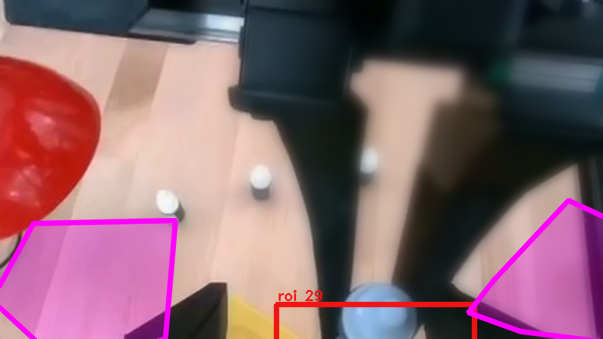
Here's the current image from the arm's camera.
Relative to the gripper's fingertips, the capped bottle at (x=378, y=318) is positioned 0.6 inches to the right, 0.2 inches down and 0.2 inches forward.
